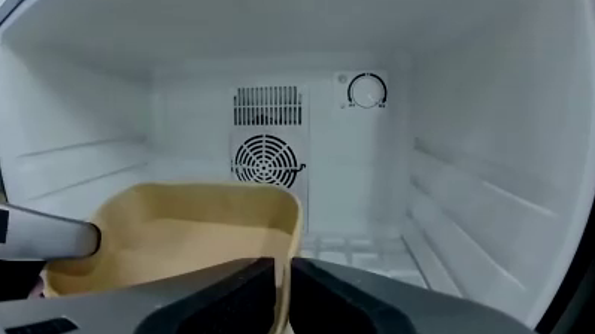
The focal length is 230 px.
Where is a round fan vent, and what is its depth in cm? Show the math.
Pixel: (266, 157)
Opposite edges: (236, 155), (303, 164)
Apparent size = √((303 − 236)² + (164 − 155)²) = 68 px
Actual size ≈ 8.4 cm
Distance from the camera = focal length × actual size / apparent size = 230 × 8.4 / 68 = 28.4 cm
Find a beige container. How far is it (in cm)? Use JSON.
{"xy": [158, 228], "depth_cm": 17.6}
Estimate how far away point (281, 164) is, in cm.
27.1
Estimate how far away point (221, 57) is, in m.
0.26
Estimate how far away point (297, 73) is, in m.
0.26
